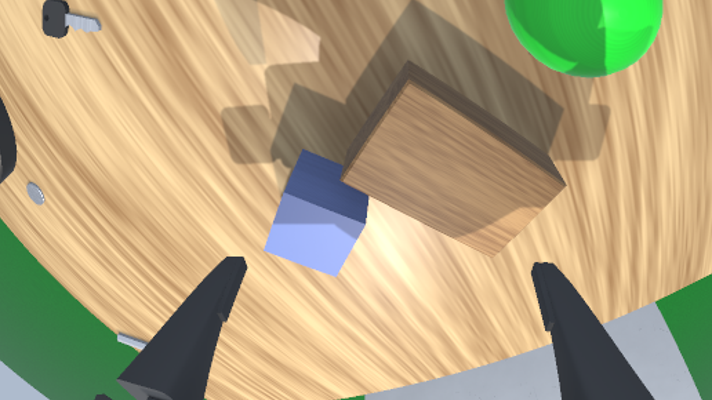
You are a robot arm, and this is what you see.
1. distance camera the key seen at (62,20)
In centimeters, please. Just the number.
12.5
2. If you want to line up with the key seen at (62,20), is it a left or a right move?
left
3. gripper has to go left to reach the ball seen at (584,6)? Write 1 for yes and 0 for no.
0
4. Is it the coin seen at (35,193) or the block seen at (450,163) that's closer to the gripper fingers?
block
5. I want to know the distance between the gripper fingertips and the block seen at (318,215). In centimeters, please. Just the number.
4.0
